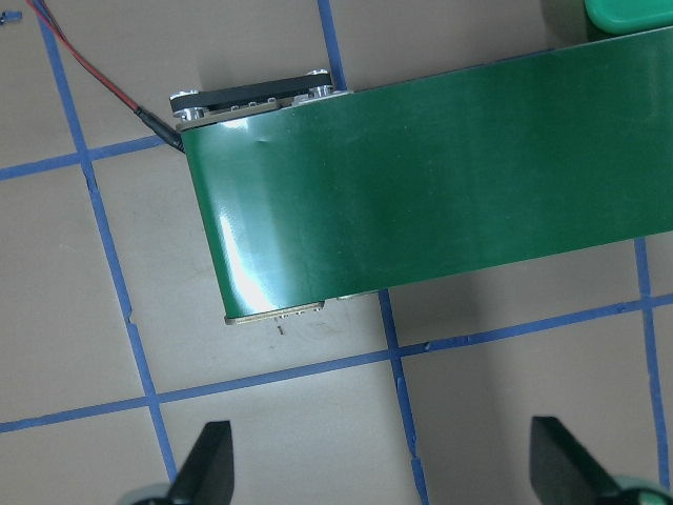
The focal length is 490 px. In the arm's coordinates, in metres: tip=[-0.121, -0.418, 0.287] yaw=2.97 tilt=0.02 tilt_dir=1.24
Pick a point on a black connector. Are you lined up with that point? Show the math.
Black connector: pixel (164, 132)
Where the gripper would land: (358, 291)
Offset right in the picture ≈ -0.166 m
Offset up in the picture ≈ 0.133 m
Picture right, in the arm's axes = (cos(yaw), sin(yaw)) = (cos(2.97), sin(2.97)) = (-0.985, 0.171)
Picture up, in the arm's axes = (-sin(yaw), cos(yaw)) = (-0.171, -0.985)
Move = offset right · picture right + offset up · picture up = -0.166 · (-0.985, 0.171) + 0.133 · (-0.171, -0.985) = (0.141, -0.159) m
Target = tip + move = (-0.121, -0.418) + (0.141, -0.159) = (0.020, -0.577) m
Length of the move = √(0.141² + (-0.159)²) = 0.213 m
Lined up (within 0.02 m)? 0.213 ≥ 0.02, so no
